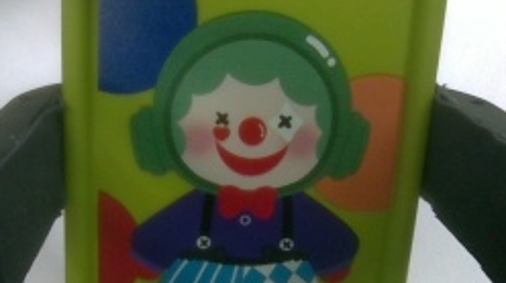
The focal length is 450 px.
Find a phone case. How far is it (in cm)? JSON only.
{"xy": [254, 25], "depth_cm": 8.0}
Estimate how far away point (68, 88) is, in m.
0.080
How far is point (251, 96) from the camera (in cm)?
8.0
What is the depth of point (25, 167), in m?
0.066
